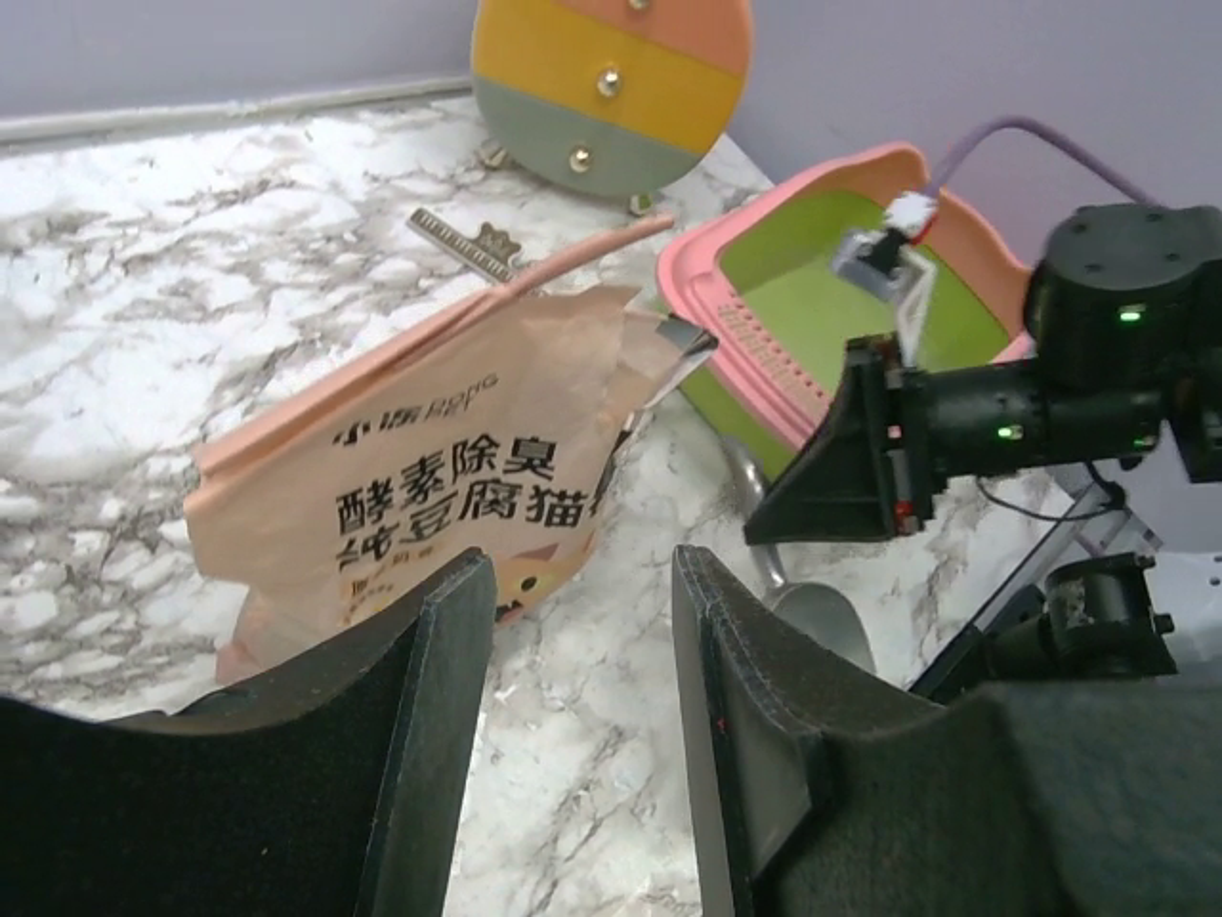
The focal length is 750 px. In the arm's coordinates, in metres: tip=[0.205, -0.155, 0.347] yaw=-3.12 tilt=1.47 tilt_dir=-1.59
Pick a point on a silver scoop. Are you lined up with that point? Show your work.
Silver scoop: pixel (816, 610)
Where the gripper would land, going straight down: (394, 823)
Gap right in the image ≈ 0.212 m
Gap up in the image ≈ 0.107 m
Image right, in the arm's axes = (cos(yaw), sin(yaw)) = (cos(-3.12), sin(-3.12)) = (-1.000, -0.022)
Image up, in the arm's axes = (-sin(yaw), cos(yaw)) = (0.022, -1.000)
Move = gap right × image right + gap up × image up = 0.212 × (-1.000, -0.022) + 0.107 × (0.022, -1.000) = (-0.210, -0.112) m
Goal = tip + move = (0.205, -0.155) + (-0.210, -0.112) = (-0.005, -0.267) m
Length of the move = √((-0.210)² + (-0.112)²) = 0.238 m
Lined up (within 0.02 m)? 0.238 ≥ 0.02, so no
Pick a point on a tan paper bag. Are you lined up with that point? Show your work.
Tan paper bag: pixel (472, 430)
Where the gripper would land, going straight down: (394, 823)
Gap right in the image ≈ -0.008 m (as if seen from straight overhead; perspective puts the point's pixel right of the landing spot)
Gap up in the image ≈ 0.118 m
Image right, in the arm's axes = (cos(yaw), sin(yaw)) = (cos(-3.12), sin(-3.12)) = (-1.000, -0.022)
Image up, in the arm's axes = (-sin(yaw), cos(yaw)) = (0.022, -1.000)
Move = gap right × image right + gap up × image up = -0.008 × (-1.000, -0.022) + 0.118 × (0.022, -1.000) = (0.011, -0.118) m
Goal = tip + move = (0.205, -0.155) + (0.011, -0.118) = (0.216, -0.273) m
Length of the move = √(0.011² + (-0.118)²) = 0.119 m
Lined up (within 0.02 m)? 0.119 ≥ 0.02, so no
